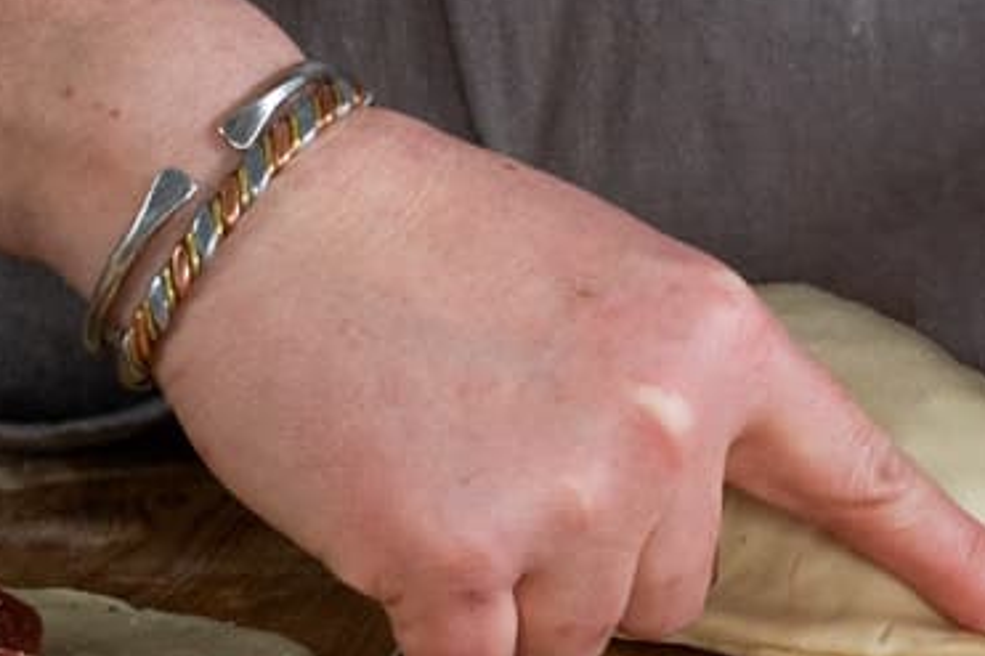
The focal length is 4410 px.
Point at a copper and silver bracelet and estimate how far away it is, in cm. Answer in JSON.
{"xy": [219, 213], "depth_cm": 75.1}
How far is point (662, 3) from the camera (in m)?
0.94
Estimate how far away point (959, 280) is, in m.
0.98
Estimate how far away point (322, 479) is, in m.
0.75
